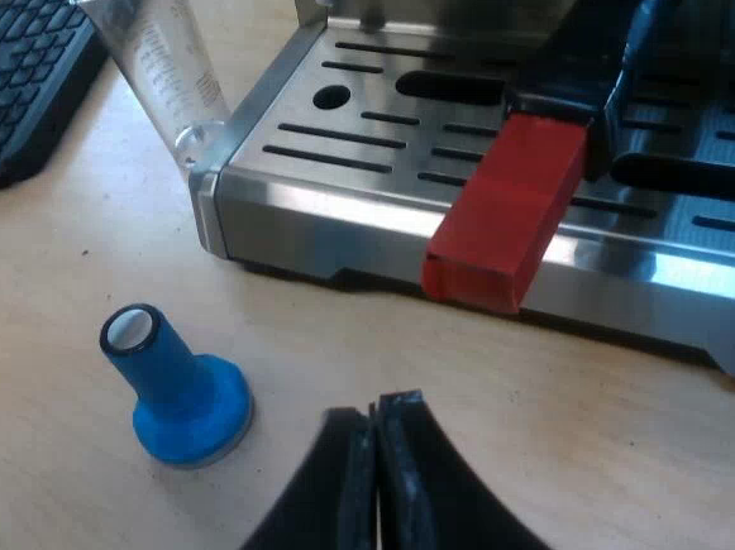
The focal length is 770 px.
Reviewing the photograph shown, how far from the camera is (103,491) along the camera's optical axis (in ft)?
1.080

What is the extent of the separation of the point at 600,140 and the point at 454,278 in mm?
50

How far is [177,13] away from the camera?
38.8cm

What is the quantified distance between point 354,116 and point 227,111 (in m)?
0.115

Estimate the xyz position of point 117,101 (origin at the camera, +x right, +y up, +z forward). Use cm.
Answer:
(-16.4, 11.4, 51.2)

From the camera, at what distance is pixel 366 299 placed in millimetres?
365

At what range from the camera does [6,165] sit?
0.467 m

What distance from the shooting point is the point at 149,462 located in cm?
33.3

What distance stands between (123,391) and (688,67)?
0.290 metres

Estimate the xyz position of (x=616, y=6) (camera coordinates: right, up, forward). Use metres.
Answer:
(0.063, 0.068, 0.199)

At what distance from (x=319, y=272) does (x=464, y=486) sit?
270 mm

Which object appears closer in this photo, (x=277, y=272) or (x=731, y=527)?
(x=731, y=527)

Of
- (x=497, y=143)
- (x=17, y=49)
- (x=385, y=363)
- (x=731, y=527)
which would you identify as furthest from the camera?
(x=17, y=49)

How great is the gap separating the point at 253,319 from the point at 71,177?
0.584 ft

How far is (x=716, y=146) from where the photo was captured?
0.305m

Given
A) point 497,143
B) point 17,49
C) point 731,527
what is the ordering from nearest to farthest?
point 497,143 < point 731,527 < point 17,49

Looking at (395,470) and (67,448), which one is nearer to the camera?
(395,470)

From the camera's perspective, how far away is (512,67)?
1.188 ft

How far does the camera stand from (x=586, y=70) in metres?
0.185

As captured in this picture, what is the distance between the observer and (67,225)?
0.443 metres

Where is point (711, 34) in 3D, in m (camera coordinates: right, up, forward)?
(0.146, 0.102, 0.331)

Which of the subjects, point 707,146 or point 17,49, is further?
point 17,49
